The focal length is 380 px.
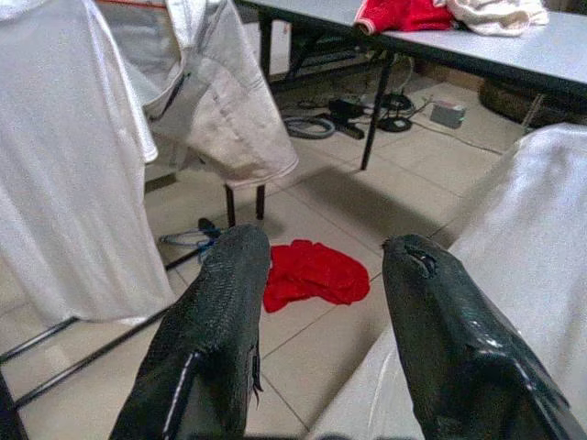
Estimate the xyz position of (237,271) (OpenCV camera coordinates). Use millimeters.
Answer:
(-11, 10, 72)

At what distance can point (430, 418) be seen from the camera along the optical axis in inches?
2.66

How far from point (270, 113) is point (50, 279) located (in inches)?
25.08

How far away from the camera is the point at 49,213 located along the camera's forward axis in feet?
2.45

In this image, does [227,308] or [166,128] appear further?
[166,128]

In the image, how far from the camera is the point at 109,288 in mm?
892

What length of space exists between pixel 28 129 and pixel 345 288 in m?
0.83

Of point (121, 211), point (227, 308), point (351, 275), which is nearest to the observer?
point (227, 308)

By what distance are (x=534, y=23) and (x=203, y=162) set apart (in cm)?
85.1

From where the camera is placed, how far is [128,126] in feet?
2.06

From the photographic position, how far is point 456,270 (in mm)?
74

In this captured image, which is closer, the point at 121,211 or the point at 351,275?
the point at 121,211

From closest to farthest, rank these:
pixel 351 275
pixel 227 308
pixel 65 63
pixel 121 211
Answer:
1. pixel 227 308
2. pixel 65 63
3. pixel 121 211
4. pixel 351 275

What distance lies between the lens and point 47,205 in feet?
2.41

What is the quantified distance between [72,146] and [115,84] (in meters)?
0.16

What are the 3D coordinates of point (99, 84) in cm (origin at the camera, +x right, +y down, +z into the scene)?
(-31.4, -22.0, 59.1)

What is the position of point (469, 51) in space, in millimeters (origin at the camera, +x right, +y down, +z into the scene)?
(293, -288, 620)

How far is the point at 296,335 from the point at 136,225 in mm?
479

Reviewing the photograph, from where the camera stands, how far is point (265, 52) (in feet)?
3.24

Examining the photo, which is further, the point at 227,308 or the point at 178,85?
the point at 178,85

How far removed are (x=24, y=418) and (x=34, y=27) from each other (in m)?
0.78

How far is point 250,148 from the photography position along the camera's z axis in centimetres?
84.3

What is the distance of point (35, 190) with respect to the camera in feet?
2.34
